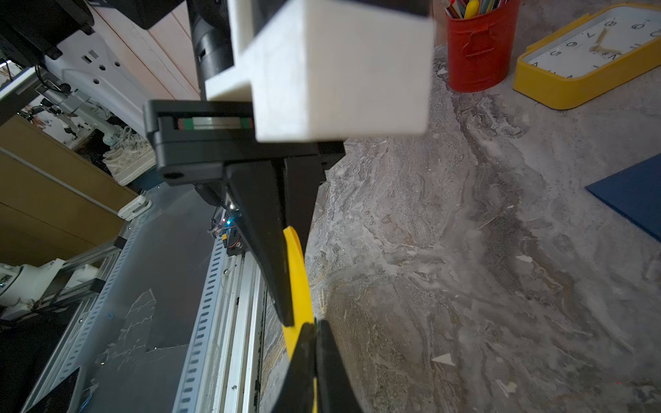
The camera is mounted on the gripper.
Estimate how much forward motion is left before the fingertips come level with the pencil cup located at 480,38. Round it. 0.35 m
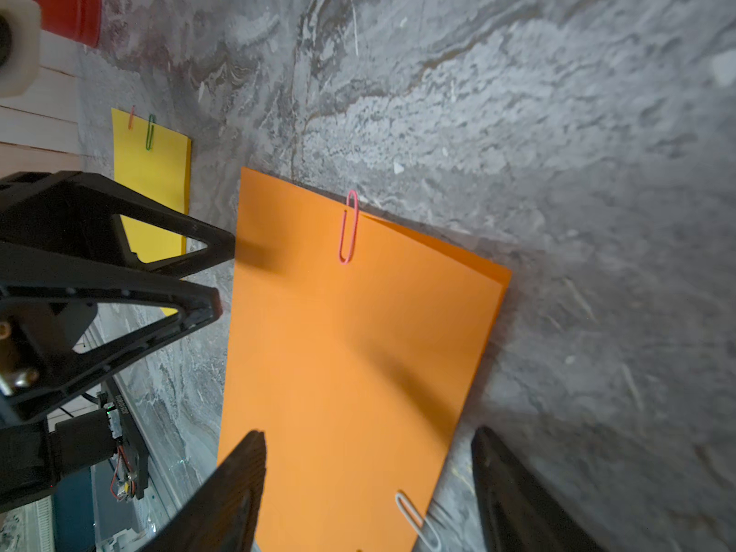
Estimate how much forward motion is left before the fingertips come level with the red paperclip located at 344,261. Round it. 0.05 m
